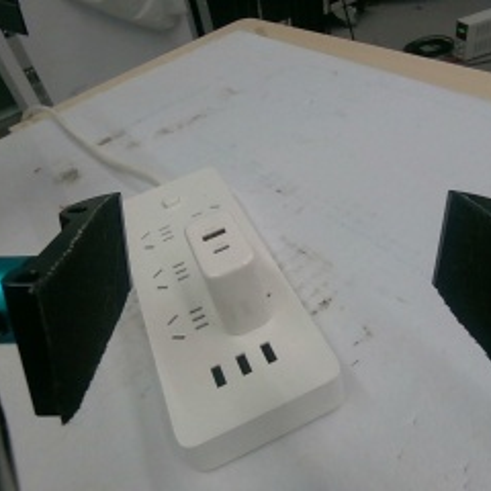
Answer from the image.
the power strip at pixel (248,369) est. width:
0.083 m
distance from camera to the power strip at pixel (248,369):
0.222 m
